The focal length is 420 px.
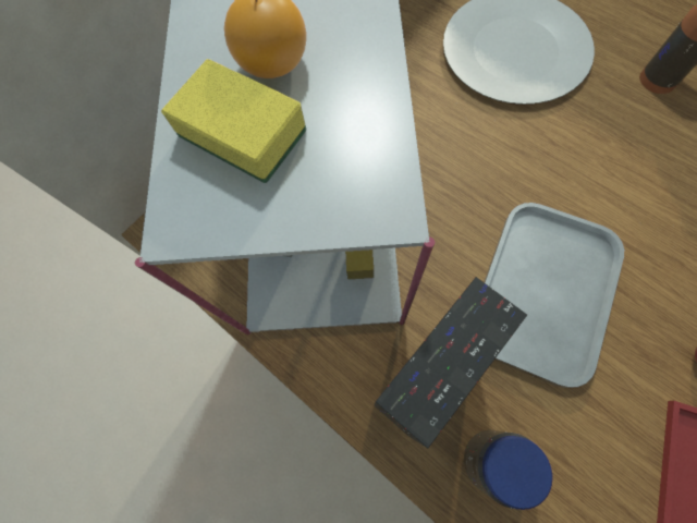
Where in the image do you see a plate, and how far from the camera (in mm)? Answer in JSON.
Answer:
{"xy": [518, 48], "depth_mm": 768}

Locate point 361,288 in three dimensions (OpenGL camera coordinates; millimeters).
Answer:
(19, -40, -628)

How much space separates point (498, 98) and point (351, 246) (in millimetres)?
539

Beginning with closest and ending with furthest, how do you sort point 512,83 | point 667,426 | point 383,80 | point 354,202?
point 354,202
point 383,80
point 667,426
point 512,83

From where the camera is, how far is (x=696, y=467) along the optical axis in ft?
1.74

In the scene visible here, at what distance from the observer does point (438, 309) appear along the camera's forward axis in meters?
0.62

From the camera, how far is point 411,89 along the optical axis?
754 millimetres

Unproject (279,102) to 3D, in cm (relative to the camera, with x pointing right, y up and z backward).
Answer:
(-5.5, 12.5, -33.4)

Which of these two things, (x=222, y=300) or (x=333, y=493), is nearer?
(x=222, y=300)

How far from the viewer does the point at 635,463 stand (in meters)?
0.54

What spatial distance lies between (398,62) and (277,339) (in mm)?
404

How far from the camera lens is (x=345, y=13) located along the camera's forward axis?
1.338 feet

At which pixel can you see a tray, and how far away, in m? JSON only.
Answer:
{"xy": [555, 291], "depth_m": 0.616}

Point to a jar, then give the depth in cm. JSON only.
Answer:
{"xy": [509, 469], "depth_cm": 45.3}

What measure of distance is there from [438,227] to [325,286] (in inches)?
7.90

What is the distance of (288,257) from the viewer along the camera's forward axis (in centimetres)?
65.0

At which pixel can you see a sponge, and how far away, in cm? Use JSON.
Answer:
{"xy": [236, 119], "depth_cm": 33.1}

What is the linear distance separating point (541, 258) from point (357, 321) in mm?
293

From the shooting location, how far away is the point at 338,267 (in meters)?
0.64

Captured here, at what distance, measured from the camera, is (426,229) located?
328 millimetres

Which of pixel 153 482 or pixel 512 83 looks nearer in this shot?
pixel 512 83
